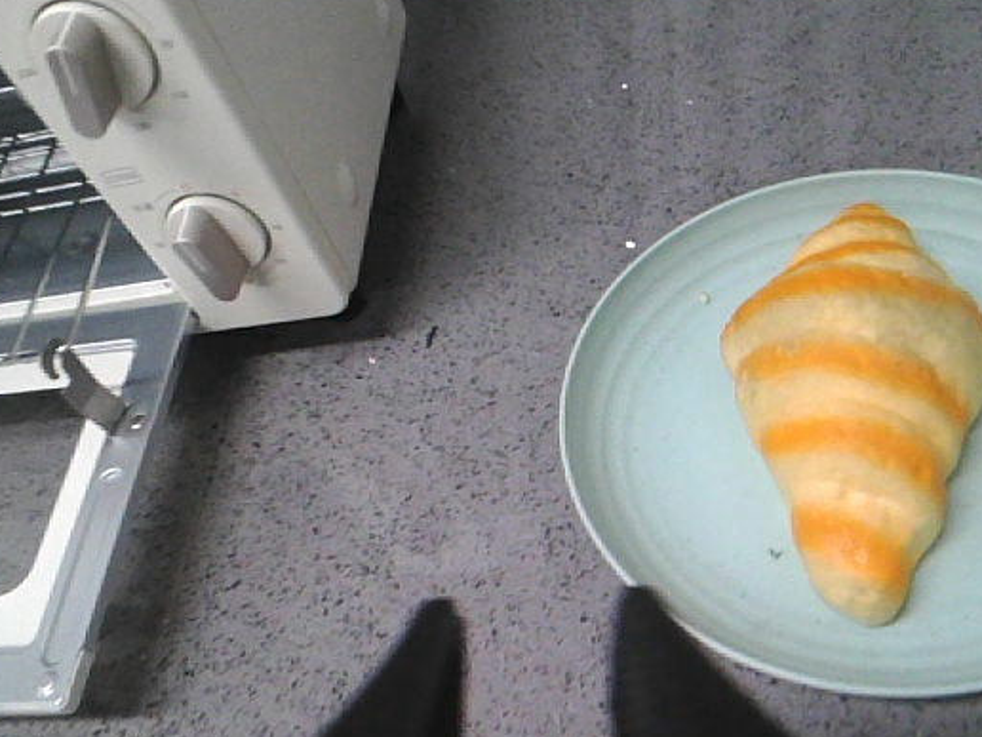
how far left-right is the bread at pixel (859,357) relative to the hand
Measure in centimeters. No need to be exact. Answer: Right by 10 centimeters.
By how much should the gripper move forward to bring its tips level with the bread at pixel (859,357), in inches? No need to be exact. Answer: 7 inches.
